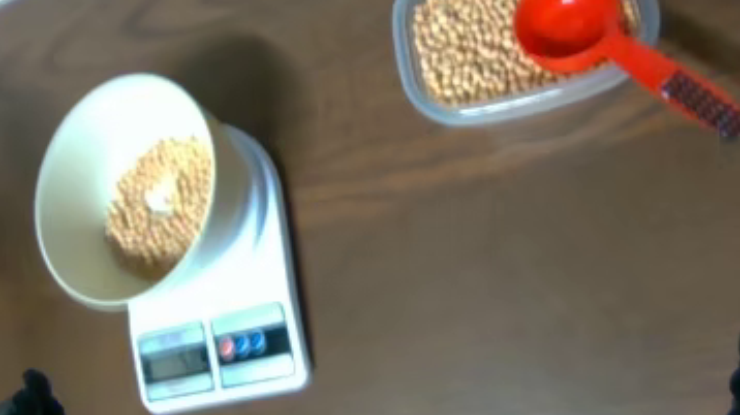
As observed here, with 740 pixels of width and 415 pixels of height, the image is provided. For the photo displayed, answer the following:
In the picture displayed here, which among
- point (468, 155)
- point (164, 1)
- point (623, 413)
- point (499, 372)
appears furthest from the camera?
point (164, 1)

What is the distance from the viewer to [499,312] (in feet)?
1.51

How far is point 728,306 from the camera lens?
15.84 inches

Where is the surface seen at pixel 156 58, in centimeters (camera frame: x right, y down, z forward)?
(-20.1, -14.0, 62.7)

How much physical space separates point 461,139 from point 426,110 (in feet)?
0.23

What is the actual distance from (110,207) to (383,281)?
0.772 feet

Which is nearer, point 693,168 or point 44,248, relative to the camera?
point 693,168

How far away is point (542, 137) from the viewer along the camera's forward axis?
0.47 meters

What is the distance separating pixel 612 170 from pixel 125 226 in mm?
375

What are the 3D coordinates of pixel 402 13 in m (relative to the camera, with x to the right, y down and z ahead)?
(0.022, -0.130, 0.442)

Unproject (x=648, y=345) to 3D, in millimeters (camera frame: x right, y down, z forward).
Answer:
(173, 86, 418)

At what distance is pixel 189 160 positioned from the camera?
0.53 m

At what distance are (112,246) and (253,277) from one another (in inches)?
4.73

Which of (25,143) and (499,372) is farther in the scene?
(25,143)

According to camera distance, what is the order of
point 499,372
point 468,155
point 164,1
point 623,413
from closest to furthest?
point 623,413, point 499,372, point 468,155, point 164,1

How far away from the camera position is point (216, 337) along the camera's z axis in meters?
0.53

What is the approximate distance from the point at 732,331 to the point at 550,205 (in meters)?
0.13

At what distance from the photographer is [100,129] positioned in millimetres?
527

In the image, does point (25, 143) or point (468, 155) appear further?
point (25, 143)

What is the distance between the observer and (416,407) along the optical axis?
18.67 inches

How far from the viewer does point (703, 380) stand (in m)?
0.40

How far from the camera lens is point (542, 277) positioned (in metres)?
0.45

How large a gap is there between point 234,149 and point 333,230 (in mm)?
97
